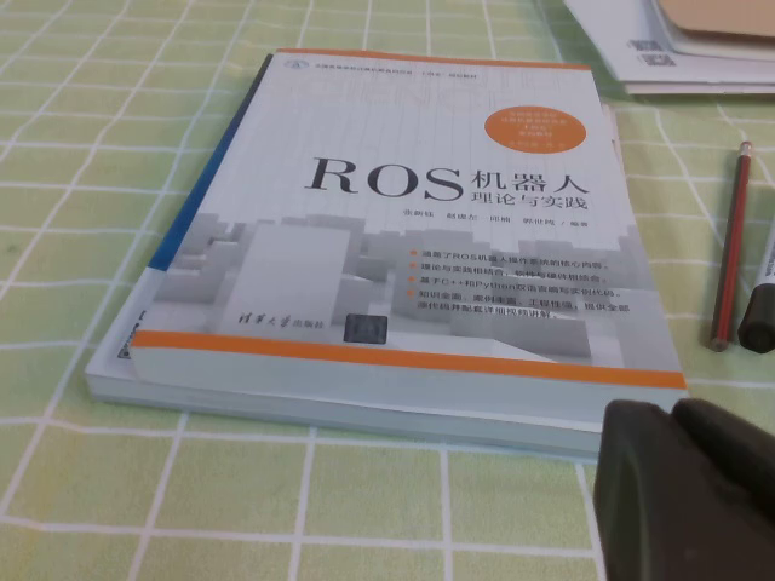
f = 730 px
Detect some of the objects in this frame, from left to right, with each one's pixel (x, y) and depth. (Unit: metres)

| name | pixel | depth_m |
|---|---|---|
| white ROS book | [430, 247] | 0.300 |
| white ROS book | [630, 36] | 0.524 |
| red pencil | [721, 331] | 0.314 |
| black marker pen | [756, 332] | 0.309 |

